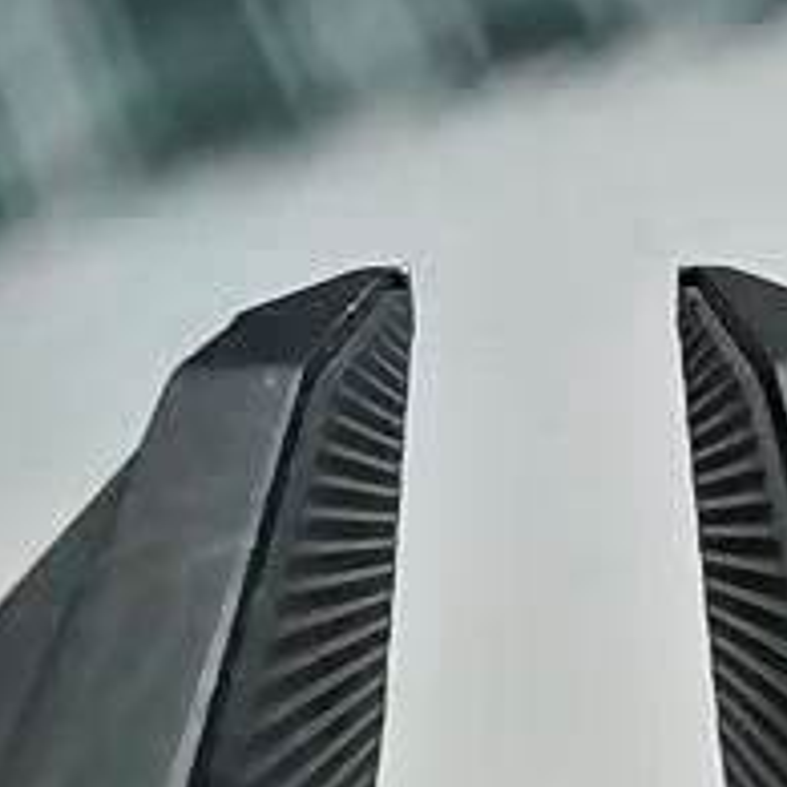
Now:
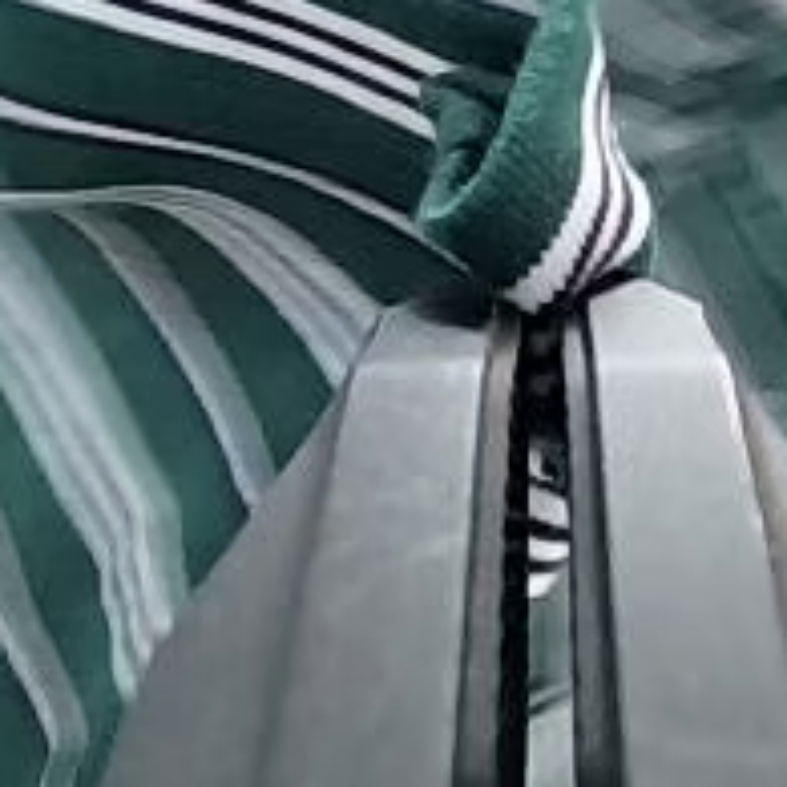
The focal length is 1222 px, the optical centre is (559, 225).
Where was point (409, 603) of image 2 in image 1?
on the gripper
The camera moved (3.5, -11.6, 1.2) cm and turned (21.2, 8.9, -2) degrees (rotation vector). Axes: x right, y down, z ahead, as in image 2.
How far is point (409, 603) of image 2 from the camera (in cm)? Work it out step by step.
Same point in image 1: it moves with the camera, so can't triangulate
Estimated depth ~ 6.3 cm
